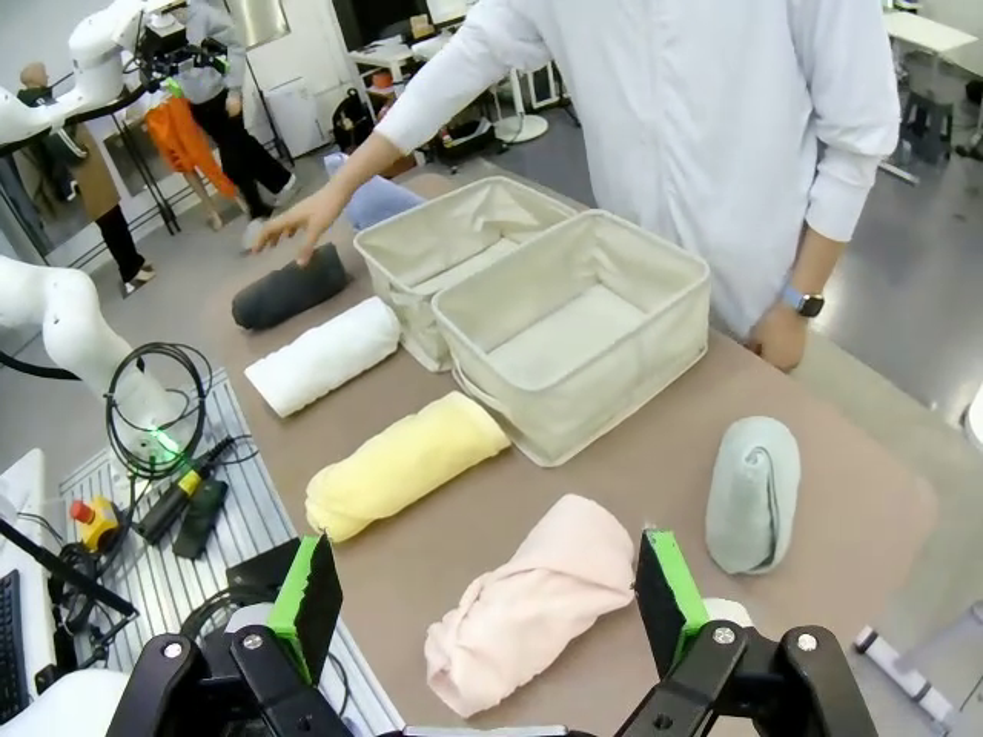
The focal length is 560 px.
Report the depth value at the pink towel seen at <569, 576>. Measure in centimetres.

Somewhere near 45.8 centimetres.

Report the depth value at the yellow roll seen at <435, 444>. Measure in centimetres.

Somewhere near 59.8 centimetres.

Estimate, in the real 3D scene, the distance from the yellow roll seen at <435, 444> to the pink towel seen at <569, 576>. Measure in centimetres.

Best guess: 21.5 centimetres.

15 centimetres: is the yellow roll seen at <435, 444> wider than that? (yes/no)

No

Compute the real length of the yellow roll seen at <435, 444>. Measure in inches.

Around 9.1 inches, longest side.

